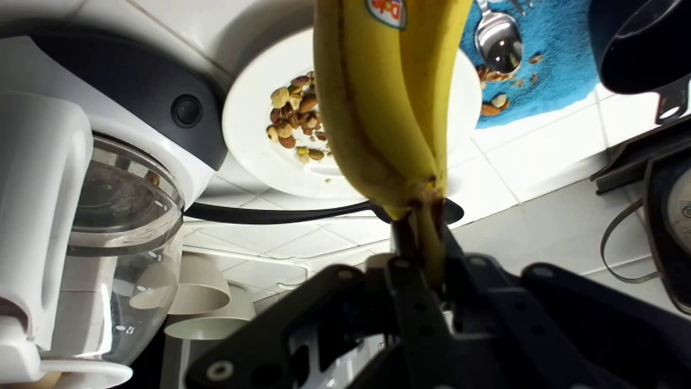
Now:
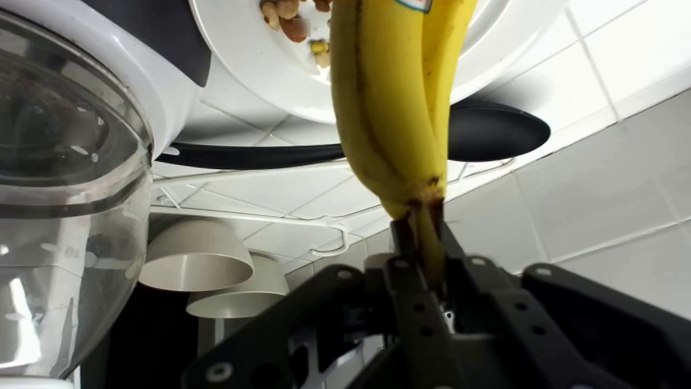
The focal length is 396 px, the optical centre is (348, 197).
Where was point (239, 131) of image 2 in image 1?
[235, 194]
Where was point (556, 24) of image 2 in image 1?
[465, 144]
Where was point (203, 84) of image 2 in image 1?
[217, 169]
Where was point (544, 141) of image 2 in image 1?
[460, 217]
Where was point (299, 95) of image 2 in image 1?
[285, 178]
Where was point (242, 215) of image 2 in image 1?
[224, 252]
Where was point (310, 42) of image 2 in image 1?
[296, 147]
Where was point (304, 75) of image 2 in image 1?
[290, 167]
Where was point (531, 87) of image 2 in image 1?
[453, 179]
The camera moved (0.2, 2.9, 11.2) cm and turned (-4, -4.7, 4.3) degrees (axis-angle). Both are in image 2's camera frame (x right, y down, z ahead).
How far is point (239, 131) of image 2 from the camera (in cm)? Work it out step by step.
In image 1: (235, 194)
Lens distortion: small
Corrected for the turn = (235, 194) rotated by (4, 4.7, -4.3) degrees = (268, 174)
Shift in y = 174 − 131 = 43 px
Pixels from centre = 174 − 197 = -23 px
Depth = (focal length × move down − pixels from centre × move ahead) ÷ shift = (396 × 2.9 − (-23) × 11.2) ÷ 43 = (1148.4 − (-257.6)) ÷ 43 = 1406 ÷ 43 = 32.7 cm
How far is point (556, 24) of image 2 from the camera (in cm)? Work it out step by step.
In image 1: (465, 144)
Lens distortion: small
Corrected for the turn = (465, 144) rotated by (4, 4.7, -4.3) degrees = (497, 103)
Shift in y = 103 − 24 = 79 px
Pixels from centre = 103 − 197 = -94 px
Depth = (focal length × move down − pixels from centre × move ahead) ÷ shift = (396 × 2.9 − (-94) × 11.2) ÷ 79 = (1148.4 − (-1052.8)) ÷ 79 = 2201.2 ÷ 79 = 27.9 cm
